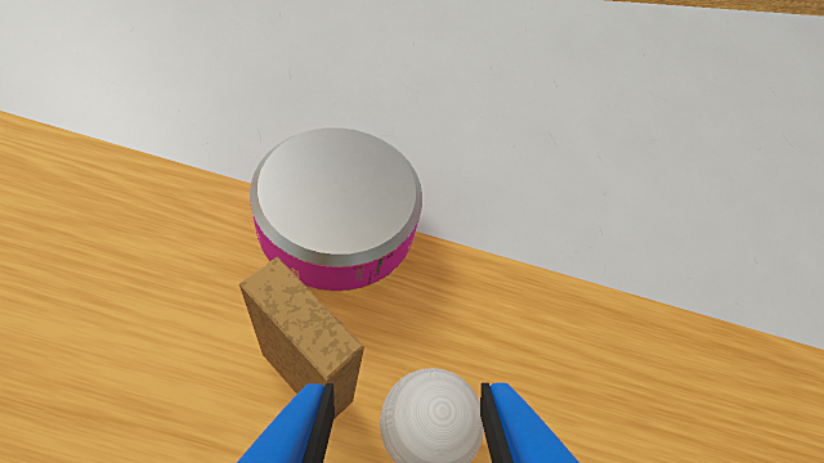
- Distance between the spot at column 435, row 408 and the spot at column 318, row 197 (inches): 4.4
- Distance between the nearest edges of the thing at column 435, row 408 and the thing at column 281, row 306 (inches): 0.5
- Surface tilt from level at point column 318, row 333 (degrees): 0
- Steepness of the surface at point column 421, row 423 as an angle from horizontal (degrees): 25
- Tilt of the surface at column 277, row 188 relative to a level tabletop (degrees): 0
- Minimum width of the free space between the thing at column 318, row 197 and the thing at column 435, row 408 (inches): 2.1
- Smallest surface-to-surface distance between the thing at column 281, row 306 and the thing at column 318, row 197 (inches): 0.9
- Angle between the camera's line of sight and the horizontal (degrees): 57
